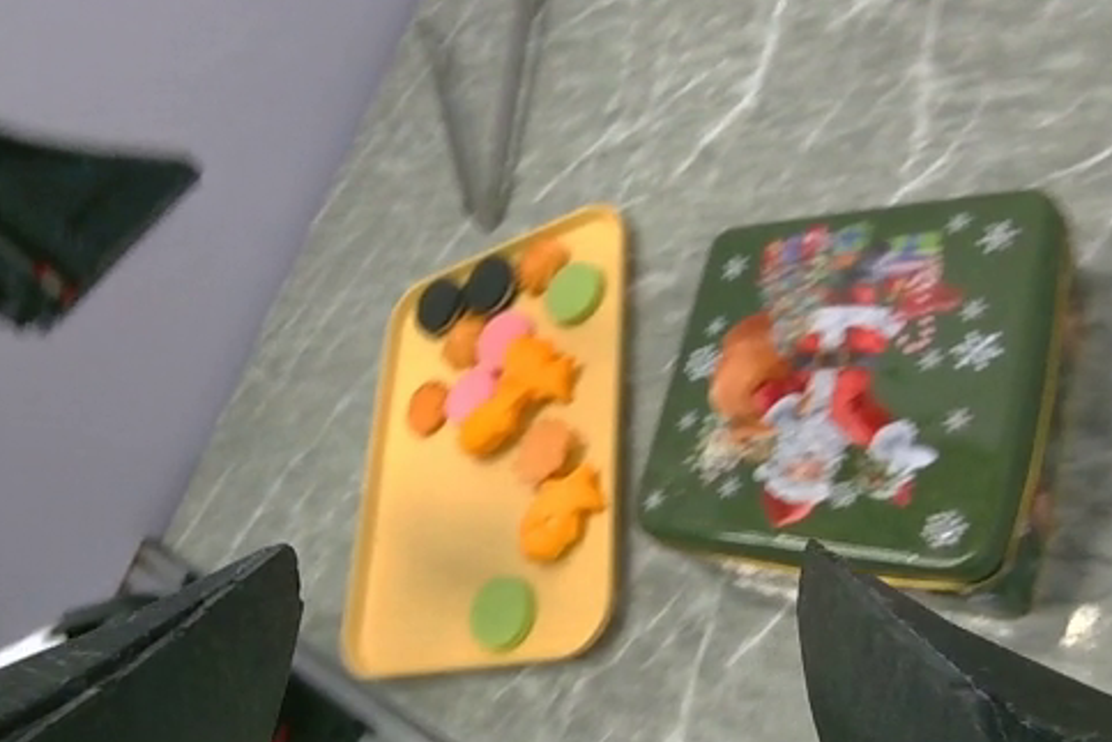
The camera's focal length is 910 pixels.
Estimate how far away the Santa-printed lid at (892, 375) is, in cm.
42.0
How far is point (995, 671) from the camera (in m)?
0.092
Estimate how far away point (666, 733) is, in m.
0.454
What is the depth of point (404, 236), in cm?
77.2
